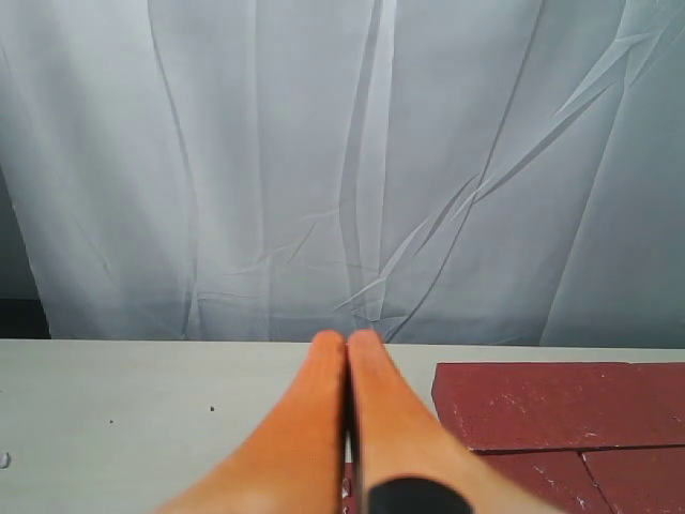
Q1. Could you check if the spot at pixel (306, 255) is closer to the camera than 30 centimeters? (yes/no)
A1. no

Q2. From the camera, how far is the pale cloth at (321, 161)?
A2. 64.1 centimeters

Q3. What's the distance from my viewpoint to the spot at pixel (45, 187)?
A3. 64.5 centimeters

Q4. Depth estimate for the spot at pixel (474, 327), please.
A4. 78.8 centimeters

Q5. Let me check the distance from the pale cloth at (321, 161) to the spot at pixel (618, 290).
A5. 46.9 centimeters

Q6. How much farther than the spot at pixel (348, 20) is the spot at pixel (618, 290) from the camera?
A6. 19.8 centimeters

